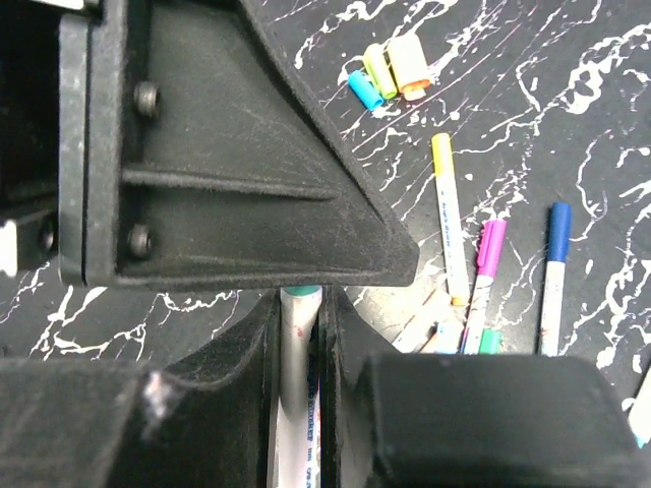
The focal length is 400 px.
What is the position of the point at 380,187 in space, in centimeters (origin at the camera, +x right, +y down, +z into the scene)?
(4.0, -4.4, 29.4)

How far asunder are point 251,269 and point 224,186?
0.073 ft

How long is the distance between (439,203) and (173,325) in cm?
21.0

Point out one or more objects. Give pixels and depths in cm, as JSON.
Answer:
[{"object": "pen", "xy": [298, 356], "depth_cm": 12.0}]

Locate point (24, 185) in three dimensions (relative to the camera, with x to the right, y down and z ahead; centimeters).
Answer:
(-5.6, -1.2, 7.4)

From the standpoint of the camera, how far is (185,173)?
0.09m

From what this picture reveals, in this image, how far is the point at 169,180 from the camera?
0.08m

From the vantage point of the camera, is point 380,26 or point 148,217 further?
point 380,26

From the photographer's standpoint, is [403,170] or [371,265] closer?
[371,265]

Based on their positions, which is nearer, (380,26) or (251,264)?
(251,264)

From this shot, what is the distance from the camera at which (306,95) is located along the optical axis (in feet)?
0.30

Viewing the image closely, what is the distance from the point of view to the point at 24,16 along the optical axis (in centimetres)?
6.7

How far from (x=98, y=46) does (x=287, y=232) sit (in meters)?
0.05

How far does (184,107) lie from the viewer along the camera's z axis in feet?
0.28

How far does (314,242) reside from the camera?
0.344 feet

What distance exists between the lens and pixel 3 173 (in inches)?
2.68

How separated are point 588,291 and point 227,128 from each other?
0.910 ft

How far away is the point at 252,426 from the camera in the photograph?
66 mm
